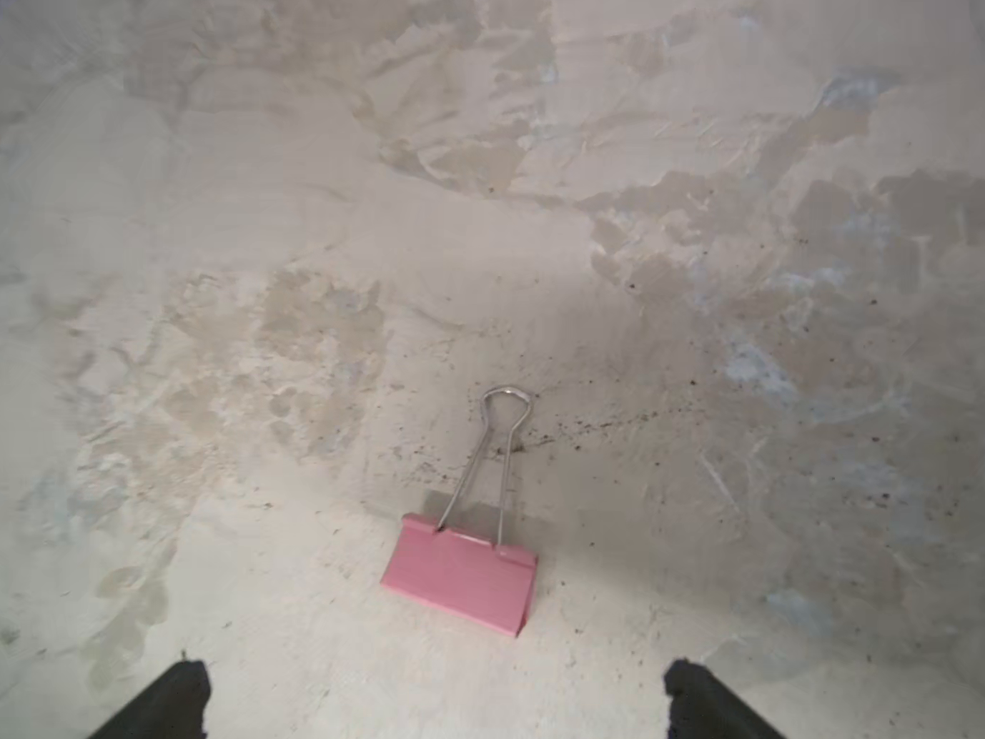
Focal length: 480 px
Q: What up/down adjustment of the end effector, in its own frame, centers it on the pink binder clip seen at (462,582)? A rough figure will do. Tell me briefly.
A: The gripper should go 4 cm down.
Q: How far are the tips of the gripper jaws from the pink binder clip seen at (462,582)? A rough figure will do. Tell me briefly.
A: approx 8 cm
